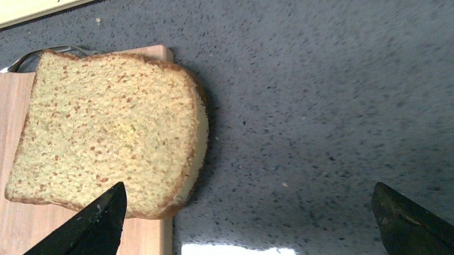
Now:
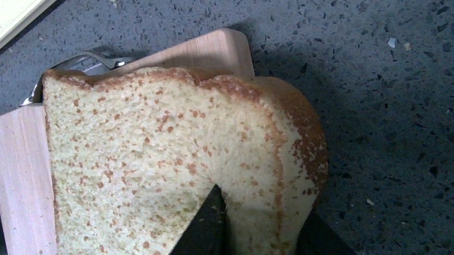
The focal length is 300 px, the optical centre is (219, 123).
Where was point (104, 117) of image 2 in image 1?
[84, 75]
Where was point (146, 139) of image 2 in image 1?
[108, 86]
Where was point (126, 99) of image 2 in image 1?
[101, 66]
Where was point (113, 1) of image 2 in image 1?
[98, 22]
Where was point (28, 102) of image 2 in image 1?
[6, 71]
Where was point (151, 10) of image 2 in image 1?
[122, 32]
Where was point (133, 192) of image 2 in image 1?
[91, 116]
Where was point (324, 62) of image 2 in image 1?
[207, 71]
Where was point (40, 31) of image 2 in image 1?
[30, 28]
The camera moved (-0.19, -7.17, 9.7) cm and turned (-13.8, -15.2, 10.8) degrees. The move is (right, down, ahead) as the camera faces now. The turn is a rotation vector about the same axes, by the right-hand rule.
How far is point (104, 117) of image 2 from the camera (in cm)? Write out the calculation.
In image 1: (84, 75)
Lens distortion: small
Without the rotation = (84, 75) rotated by (13.8, 15.2, -10.8) degrees = (153, 23)
Disparity in y = 23 − 117 = -94 px
Pixels from centre = 23 − 123 = -100 px
Depth = (focal length × move down − pixels from centre × move ahead) / disparity = (300 × (-7.17) − (-100) × 9.7) / (-94) = (-2151 − (-970)) / (-94) = -1181 / (-94) = 12.6 cm
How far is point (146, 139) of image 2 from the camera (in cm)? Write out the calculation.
In image 1: (108, 86)
Lens distortion: small
Without the rotation = (108, 86) rotated by (13.8, 15.2, -10.8) degrees = (177, 28)
Disparity in y = 28 − 139 = -111 px
Pixels from centre = 28 − 123 = -95 px
Depth = (focal length × move down − pixels from centre × move ahead) / disparity = (300 × (-7.17) − (-95) × 9.7) / (-111) = (-2151 − (-921.5)) / (-111) = -1229.5 / (-111) = 11.1 cm
